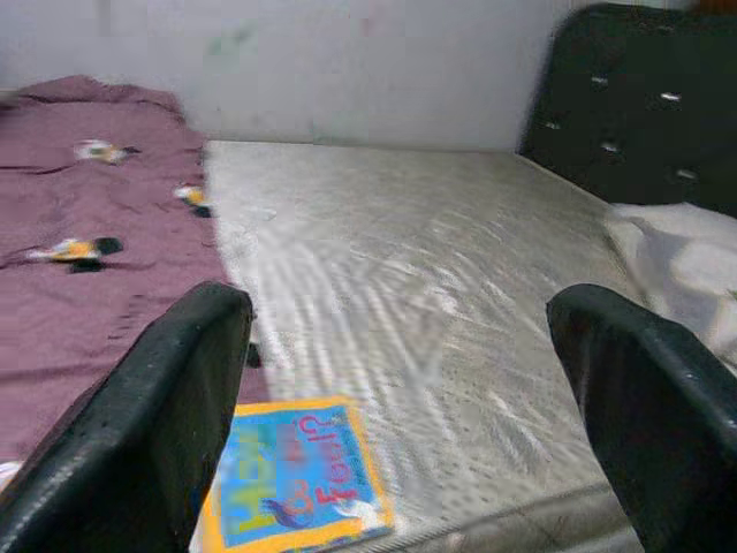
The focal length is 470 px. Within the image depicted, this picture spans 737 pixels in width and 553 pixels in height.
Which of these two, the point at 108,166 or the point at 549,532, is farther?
the point at 108,166

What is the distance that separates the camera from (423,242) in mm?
1036

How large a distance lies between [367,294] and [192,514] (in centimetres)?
75.4

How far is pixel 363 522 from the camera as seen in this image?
0.47 meters

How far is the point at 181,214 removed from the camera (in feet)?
3.06

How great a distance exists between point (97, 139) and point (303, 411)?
95.9 centimetres

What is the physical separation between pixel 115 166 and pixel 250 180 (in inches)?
11.98

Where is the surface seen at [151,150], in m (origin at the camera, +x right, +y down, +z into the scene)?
(-0.540, -0.307, 1.172)

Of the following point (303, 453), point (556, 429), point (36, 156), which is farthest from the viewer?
point (36, 156)

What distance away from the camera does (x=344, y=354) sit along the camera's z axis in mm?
686

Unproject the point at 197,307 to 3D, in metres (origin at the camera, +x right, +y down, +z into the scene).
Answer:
(-0.030, 0.006, 0.082)

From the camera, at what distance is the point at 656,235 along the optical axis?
0.99m

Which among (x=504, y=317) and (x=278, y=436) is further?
(x=504, y=317)

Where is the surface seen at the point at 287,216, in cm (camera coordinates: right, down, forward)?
(-17.8, -12.6, 104.5)

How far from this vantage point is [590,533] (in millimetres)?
552

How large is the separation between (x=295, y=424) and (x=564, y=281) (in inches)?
26.84

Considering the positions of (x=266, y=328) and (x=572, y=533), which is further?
(x=266, y=328)

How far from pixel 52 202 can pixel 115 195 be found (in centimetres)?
10.8

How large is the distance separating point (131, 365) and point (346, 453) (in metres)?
0.50

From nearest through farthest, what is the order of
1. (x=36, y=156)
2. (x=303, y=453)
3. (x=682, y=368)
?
(x=682, y=368), (x=303, y=453), (x=36, y=156)

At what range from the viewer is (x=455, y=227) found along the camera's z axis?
1135mm

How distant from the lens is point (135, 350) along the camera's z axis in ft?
0.23

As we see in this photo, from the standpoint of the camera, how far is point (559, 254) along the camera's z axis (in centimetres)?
108.9
